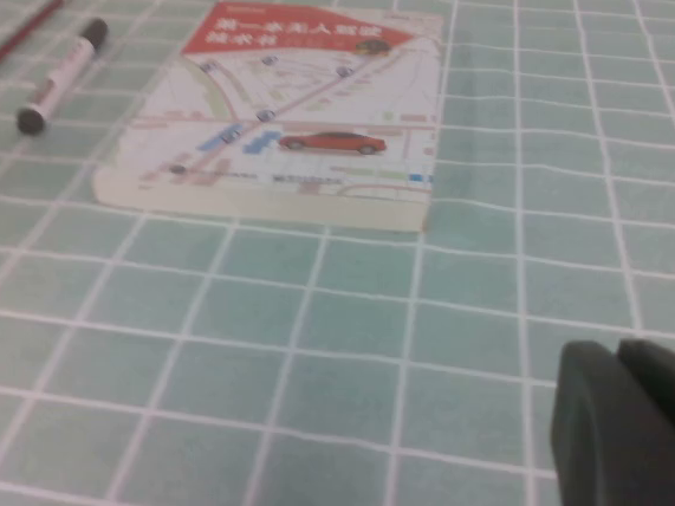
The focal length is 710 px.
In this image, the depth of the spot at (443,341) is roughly 0.298 meters.
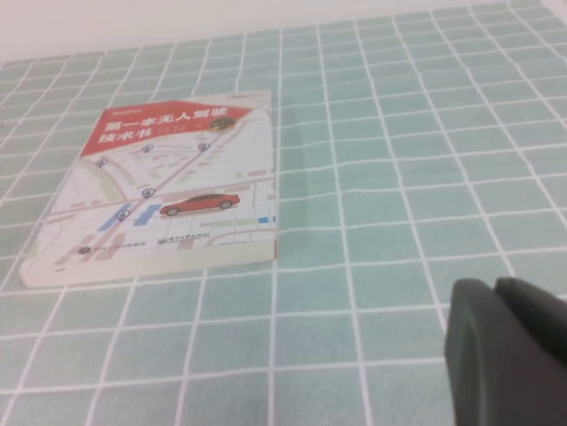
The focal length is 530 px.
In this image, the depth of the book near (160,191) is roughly 0.426 meters.
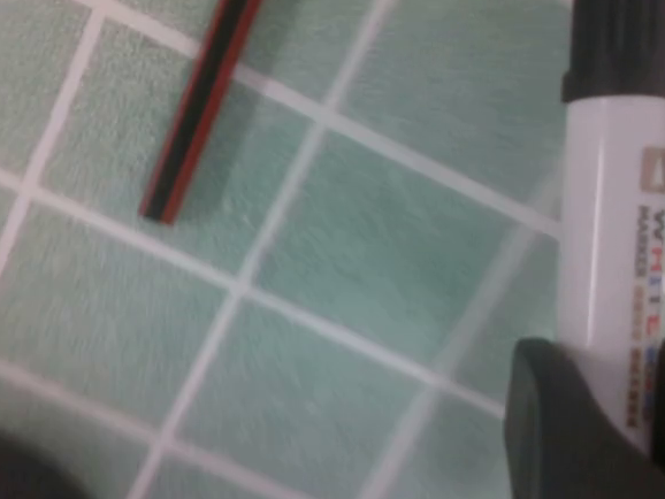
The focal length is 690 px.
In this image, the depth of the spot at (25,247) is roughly 0.160 meters.
